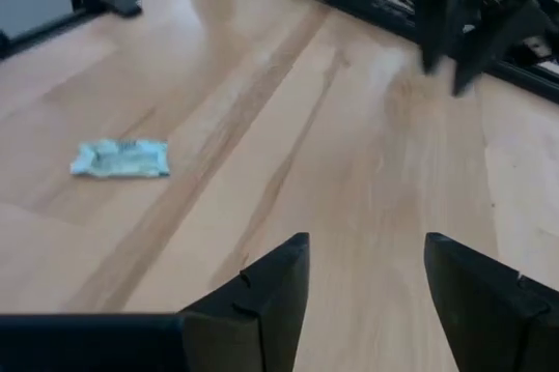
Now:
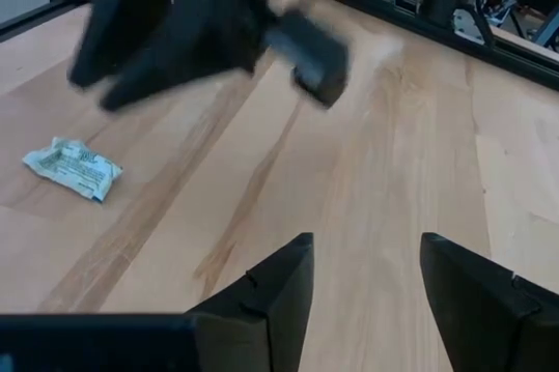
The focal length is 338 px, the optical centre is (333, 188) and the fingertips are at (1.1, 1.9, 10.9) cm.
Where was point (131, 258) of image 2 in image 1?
[150, 263]
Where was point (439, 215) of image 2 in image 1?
[448, 225]
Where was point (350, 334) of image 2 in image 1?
[361, 341]
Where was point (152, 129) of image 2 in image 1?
[173, 134]
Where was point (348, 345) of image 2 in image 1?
[360, 352]
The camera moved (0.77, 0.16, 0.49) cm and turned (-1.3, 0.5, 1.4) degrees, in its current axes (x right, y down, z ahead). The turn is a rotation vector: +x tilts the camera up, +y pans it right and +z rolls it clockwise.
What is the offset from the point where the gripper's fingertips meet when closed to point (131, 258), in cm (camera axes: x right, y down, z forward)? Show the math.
In image 1: (150, 263)
Lens distortion: small
With the camera's turn undone = (150, 263) rotated by (1.3, -0.5, -1.4) degrees = (149, 260)
Disparity in x = 149 - 131 = 18 px
Pixels from centre = 149 - 333 = -184 px
Depth = (focal length * move right - pixels from centre * move ahead) / disparity = (338 * 0.77 - (-184) * 0.49) / 18 = (260.26 - (-90.16)) / 18 = 350.42 / 18 = 19.5 cm
Right of the camera = (x - centre x) * depth / focal length = (131 - 333) * 19.5 / 338 = -11.7 cm
Down from the camera = (y - centre y) * depth / focal length = (258 - 188) * 19.5 / 338 = 4.0 cm
Offset = (right, down, depth) - fingertips = (-11.7, 4.0, 19.5) - (1.1, 1.9, 10.9) = (-12.8, 2.1, 8.6) cm
Between the fingers? no
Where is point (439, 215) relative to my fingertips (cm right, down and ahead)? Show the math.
In image 1: (448, 225)
Lens distortion: small
With the camera's turn undone = (448, 225) rotated by (1.3, -0.5, -1.4) degrees = (445, 214)
Disparity in x = 445 - 439 = 6 px, too small to triangulate
Depth by eye: about 27.7 cm
Right of the camera = (x - centre x) * depth / focal length = (439 - 333) * 27.7 / 338 = 8.7 cm
Down from the camera = (y - centre y) * depth / focal length = (215 - 188) * 27.7 / 338 = 2.2 cm
Offset = (right, down, depth) - fingertips = (8.7, 2.2, 27.7) - (1.1, 1.9, 10.9) = (7.6, 0.3, 16.8) cm
Between the fingers? no
